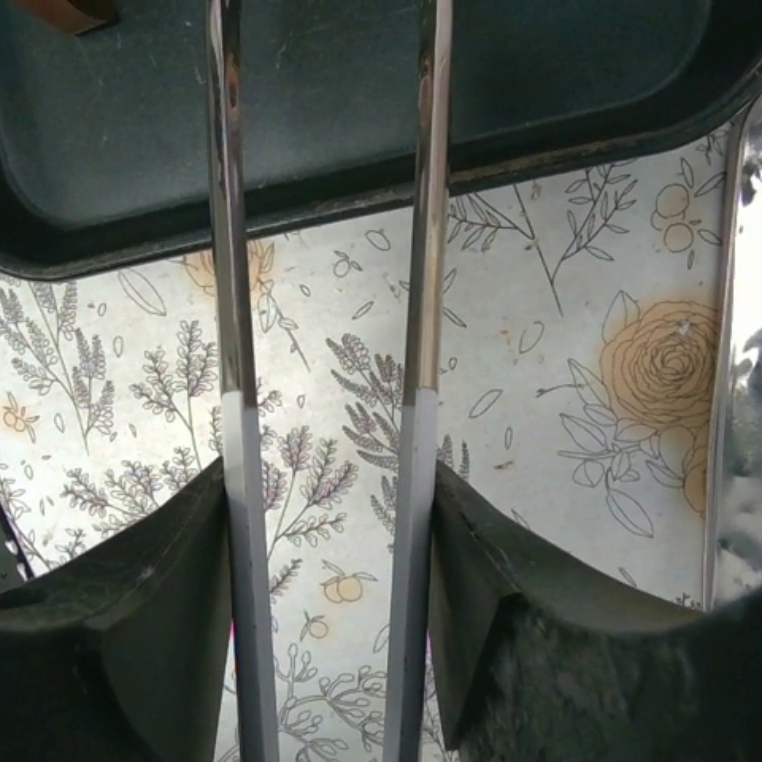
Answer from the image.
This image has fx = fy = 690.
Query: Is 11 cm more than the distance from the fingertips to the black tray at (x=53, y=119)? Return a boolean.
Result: false
